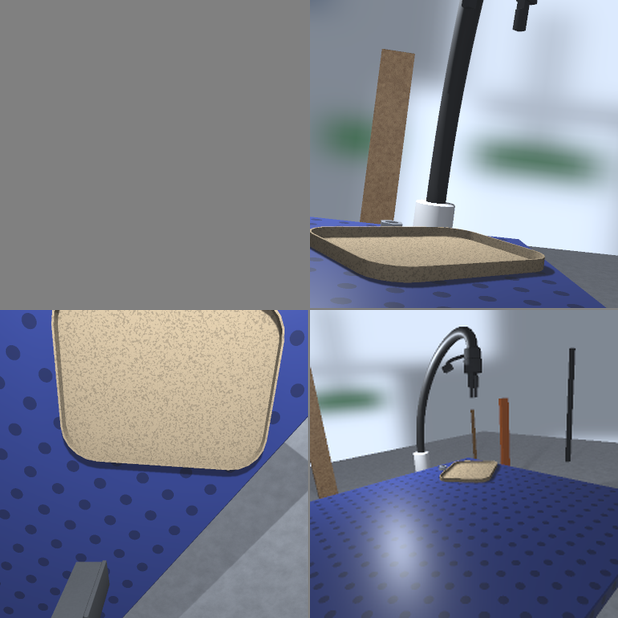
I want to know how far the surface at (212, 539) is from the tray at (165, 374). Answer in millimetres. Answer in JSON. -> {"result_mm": 1084}
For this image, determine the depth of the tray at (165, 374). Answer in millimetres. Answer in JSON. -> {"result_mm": 412}
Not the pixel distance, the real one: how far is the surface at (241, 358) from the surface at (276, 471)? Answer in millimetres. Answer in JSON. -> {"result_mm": 925}
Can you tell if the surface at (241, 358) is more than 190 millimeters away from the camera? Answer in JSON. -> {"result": true}
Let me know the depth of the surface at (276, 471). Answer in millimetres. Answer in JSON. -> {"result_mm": 1230}
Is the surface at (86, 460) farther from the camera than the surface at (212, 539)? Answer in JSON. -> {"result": false}
